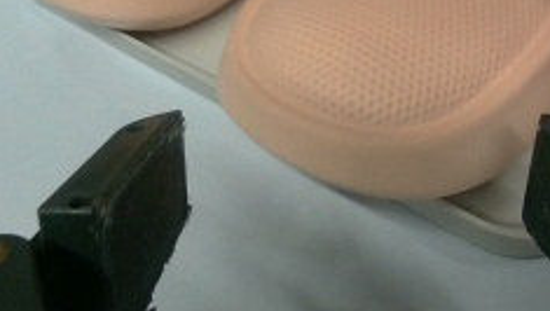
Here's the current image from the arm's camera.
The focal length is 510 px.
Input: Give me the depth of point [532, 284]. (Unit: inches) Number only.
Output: 4.9
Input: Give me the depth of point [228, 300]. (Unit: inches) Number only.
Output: 5.4
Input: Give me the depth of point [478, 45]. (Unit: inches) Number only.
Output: 4.5
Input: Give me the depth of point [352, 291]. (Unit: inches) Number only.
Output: 5.2
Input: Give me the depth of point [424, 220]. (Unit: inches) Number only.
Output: 5.4
